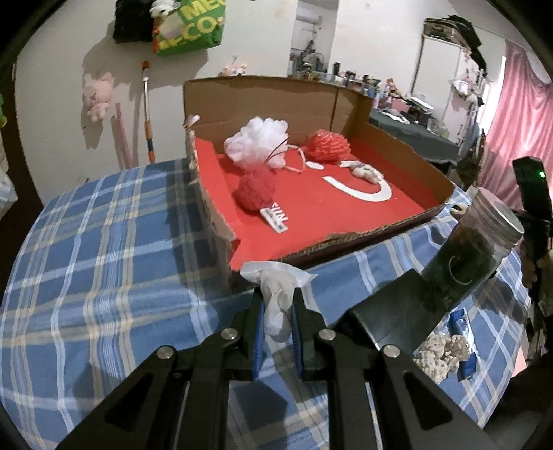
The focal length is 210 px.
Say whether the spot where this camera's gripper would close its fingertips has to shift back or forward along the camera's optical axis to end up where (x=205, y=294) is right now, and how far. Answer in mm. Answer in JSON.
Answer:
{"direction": "forward", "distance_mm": 28}

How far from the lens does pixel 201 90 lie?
0.794 feet

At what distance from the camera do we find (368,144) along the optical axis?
38.6 centimetres

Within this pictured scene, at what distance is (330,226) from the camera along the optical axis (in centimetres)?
23.3

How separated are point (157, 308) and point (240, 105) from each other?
1.010 feet

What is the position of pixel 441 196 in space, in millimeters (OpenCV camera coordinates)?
(274, -74, 269)

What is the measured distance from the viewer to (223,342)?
0.239 ft

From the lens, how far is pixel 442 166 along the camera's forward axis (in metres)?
1.271

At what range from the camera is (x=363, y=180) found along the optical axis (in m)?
0.332

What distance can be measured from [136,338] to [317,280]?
0.155 meters

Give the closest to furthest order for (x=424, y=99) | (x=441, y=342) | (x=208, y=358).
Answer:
(x=208, y=358) < (x=441, y=342) < (x=424, y=99)

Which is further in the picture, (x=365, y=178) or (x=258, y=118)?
(x=365, y=178)

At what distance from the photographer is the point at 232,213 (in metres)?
0.206

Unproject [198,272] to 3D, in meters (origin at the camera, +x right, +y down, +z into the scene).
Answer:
(-0.069, 0.028, 0.175)

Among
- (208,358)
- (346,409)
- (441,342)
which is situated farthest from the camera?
(441,342)

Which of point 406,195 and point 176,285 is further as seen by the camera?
point 406,195

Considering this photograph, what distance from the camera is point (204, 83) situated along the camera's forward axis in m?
0.235

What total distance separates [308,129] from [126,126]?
1.071 meters

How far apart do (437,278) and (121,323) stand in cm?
27.2

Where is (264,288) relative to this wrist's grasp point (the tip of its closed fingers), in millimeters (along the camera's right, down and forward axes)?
(-6, -10, -21)

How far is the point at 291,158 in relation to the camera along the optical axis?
1.144 feet

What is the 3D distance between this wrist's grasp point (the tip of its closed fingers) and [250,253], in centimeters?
6.4

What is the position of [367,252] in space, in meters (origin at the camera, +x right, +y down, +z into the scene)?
(0.090, 0.012, 0.197)

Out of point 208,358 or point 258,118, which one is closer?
point 208,358

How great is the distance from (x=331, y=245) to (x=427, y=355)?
0.122 metres

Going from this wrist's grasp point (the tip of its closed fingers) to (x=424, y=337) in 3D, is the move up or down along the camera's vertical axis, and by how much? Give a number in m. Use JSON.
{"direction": "down", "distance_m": 0.018}
